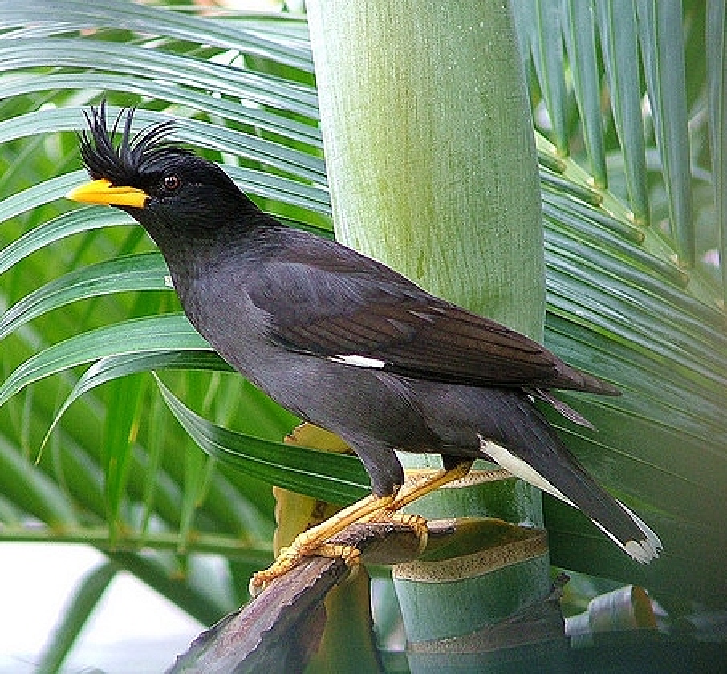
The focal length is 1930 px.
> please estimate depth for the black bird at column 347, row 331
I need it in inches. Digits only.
26.9
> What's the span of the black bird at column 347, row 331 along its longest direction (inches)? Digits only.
9.6
